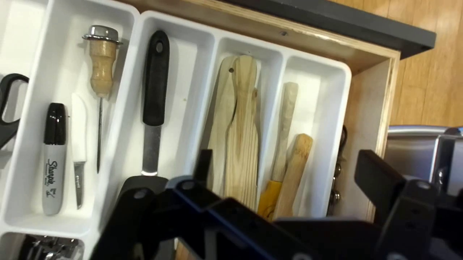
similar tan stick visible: yes
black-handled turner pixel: (156, 79)
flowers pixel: can't see any flowers
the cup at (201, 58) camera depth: not in frame
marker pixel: (54, 159)
